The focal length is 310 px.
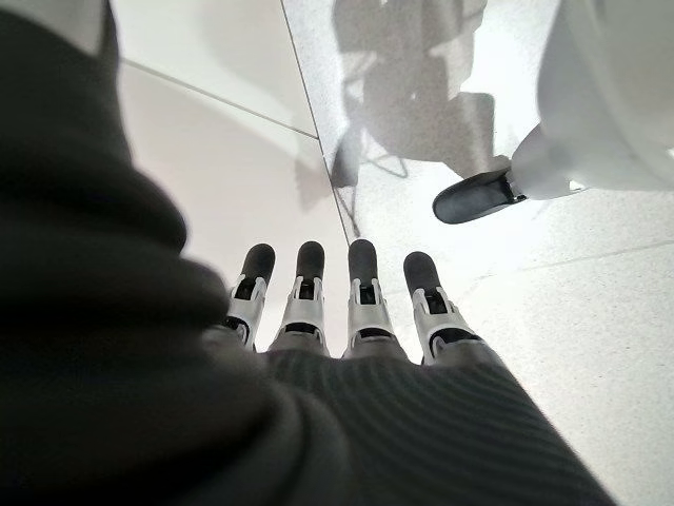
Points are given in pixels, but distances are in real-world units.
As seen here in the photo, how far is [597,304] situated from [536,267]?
0.10m

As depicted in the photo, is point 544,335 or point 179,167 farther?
point 544,335

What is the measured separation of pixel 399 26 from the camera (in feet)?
1.61

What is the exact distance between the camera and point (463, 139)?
49.7 centimetres

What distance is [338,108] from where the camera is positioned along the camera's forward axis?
1.790ft

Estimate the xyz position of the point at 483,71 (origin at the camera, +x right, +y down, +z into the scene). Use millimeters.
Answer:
(263, -278, 468)

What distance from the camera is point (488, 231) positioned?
513mm

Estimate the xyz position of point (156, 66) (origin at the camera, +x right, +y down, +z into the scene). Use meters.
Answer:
(-0.108, -0.134, 0.220)

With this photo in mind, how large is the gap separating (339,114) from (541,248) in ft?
1.30

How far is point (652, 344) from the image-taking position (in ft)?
1.52

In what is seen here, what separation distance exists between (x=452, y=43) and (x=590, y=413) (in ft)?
2.10

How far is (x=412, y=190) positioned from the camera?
0.54 metres

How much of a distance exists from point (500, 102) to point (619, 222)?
9.81 inches

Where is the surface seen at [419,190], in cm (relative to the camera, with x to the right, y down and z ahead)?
(18.9, -11.2, 53.3)

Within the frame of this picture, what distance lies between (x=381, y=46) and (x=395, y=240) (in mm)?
318

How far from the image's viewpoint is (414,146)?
52.2 centimetres

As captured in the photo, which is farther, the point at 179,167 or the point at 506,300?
the point at 506,300

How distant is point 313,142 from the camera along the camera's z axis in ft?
1.55

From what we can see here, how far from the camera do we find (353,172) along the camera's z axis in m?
0.56

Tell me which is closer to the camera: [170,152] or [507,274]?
[170,152]

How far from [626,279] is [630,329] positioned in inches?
3.13
